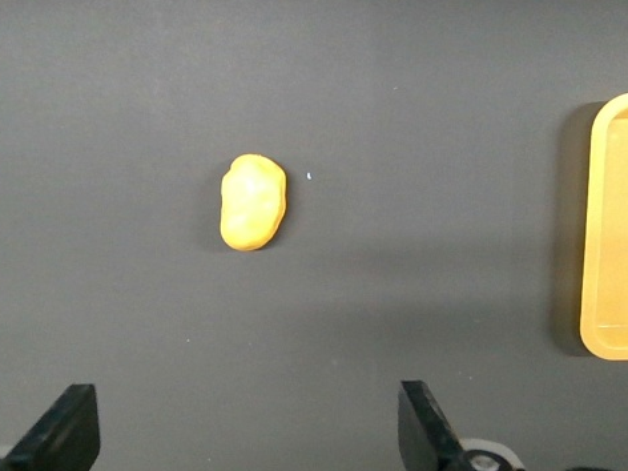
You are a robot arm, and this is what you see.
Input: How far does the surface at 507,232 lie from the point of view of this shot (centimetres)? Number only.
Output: 53.7
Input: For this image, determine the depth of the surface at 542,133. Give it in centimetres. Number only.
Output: 52.0
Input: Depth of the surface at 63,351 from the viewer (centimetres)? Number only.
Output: 54.9
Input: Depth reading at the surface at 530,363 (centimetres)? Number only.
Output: 56.3
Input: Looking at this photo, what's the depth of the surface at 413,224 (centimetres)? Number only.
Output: 53.3
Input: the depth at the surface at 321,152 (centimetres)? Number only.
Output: 51.8
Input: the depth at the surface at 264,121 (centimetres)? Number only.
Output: 51.1
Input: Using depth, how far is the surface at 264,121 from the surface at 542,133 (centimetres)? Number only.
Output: 27.6
